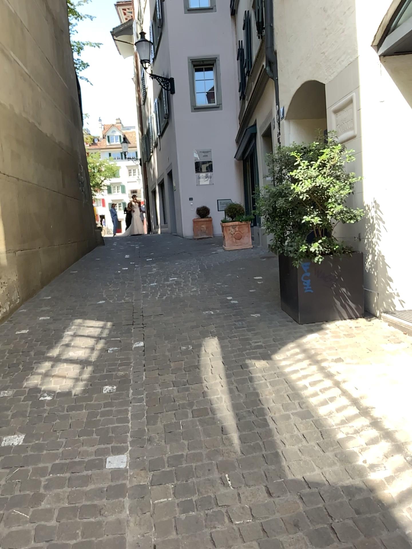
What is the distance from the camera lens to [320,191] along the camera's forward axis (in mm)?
3863

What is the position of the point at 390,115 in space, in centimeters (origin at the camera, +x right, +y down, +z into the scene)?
(157, -134, 394)

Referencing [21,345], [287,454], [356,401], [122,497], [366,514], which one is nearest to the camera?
[366,514]

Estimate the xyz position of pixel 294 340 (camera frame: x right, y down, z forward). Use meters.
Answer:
(0.71, 0.55, 3.74)

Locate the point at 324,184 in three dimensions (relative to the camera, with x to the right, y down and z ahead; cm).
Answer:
(95, -72, 375)

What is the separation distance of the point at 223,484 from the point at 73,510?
0.67m

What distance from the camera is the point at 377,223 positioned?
407cm

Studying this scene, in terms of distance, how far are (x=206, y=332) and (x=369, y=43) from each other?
290cm

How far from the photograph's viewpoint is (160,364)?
3521 millimetres

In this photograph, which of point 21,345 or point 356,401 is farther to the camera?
point 21,345

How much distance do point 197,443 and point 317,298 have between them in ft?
6.81

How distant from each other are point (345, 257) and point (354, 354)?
1071mm

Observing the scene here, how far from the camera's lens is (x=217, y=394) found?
2953 mm

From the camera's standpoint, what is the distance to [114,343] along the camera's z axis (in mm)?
4039

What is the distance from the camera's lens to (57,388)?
3.16m

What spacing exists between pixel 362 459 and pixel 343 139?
3.29 m

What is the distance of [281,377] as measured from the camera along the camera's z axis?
309 cm

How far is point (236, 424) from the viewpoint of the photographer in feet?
8.48

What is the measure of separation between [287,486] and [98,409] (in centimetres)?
130

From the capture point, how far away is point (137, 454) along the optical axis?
94.0 inches

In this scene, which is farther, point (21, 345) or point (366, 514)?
point (21, 345)

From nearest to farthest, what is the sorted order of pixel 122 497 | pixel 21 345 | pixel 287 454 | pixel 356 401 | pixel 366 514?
pixel 366 514
pixel 122 497
pixel 287 454
pixel 356 401
pixel 21 345
